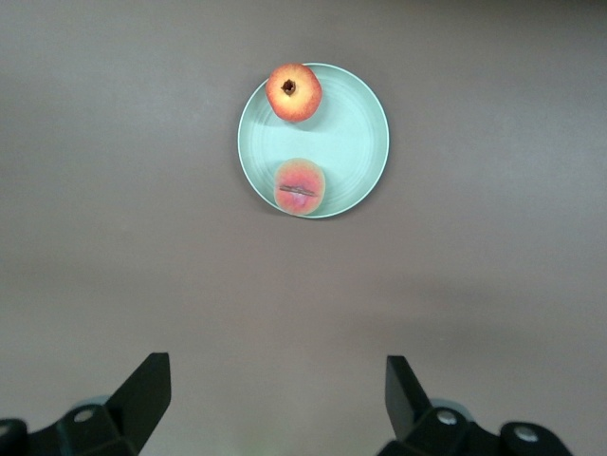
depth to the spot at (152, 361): 5.5 in
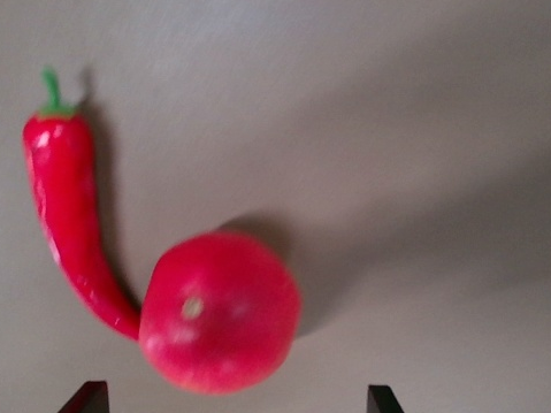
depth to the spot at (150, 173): 9.5 in
